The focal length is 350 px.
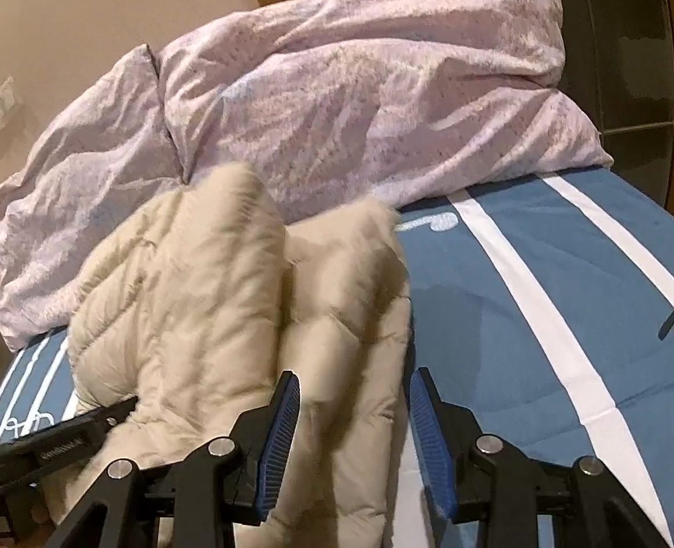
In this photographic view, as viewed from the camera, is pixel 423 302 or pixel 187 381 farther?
pixel 423 302

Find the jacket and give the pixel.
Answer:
(220, 320)

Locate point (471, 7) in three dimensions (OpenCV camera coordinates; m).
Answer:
(0.160, -0.337, 0.320)

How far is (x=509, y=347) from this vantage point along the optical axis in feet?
0.725

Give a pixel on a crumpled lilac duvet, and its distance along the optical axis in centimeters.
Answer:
(328, 110), 36.1 centimeters

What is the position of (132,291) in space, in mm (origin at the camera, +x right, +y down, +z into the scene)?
(-141, 10, 211)

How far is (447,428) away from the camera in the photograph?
0.263 feet

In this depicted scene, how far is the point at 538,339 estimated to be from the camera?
21.7 cm

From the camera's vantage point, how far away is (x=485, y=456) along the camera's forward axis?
6.6 cm

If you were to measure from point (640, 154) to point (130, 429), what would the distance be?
156.1 centimetres

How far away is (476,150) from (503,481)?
37.4 cm

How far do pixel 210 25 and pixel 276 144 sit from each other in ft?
0.673

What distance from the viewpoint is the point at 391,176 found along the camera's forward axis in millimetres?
394

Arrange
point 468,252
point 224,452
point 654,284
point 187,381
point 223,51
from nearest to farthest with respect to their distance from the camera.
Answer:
point 224,452 < point 187,381 < point 654,284 < point 468,252 < point 223,51

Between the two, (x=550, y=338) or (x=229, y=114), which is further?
(x=229, y=114)

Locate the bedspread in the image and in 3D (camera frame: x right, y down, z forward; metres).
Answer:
[612,348], at (0.192, 0.050, 0.185)

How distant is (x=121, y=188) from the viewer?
1.439ft

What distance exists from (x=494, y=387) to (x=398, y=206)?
254mm

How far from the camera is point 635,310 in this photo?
198mm

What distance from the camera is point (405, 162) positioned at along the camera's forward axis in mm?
381
